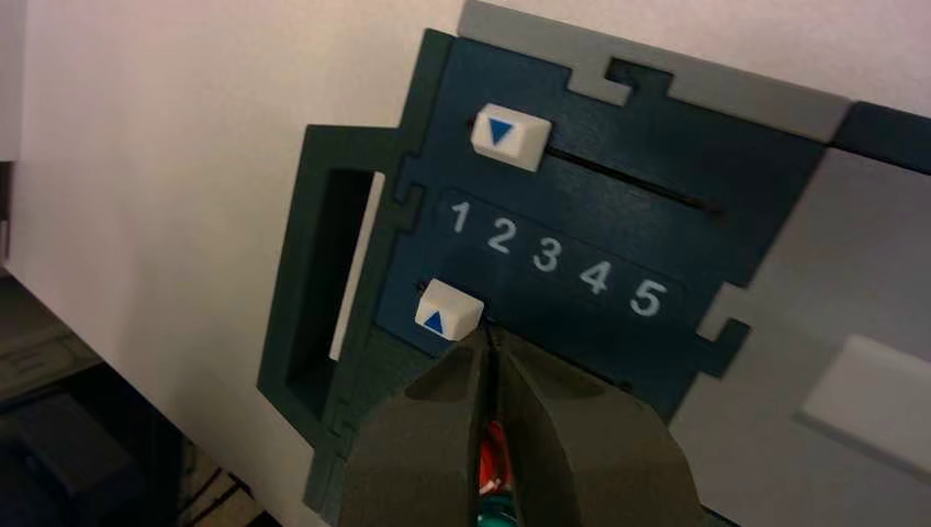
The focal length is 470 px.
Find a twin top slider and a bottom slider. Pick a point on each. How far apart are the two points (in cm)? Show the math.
Twin top slider: pixel (509, 137), depth ≈ 11.9 cm
Bottom slider: pixel (451, 309), depth ≈ 14.0 cm
Gap across the image ≈ 4.8 cm
Depth gap = 14.0 - 11.9 = 2.1 cm
Total distance = √(gap across the image² + depth gap²) = √(4.8² + 2.1²) = 5.2 cm
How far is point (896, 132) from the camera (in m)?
0.100
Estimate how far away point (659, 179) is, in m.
0.120
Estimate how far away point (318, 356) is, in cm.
20.2
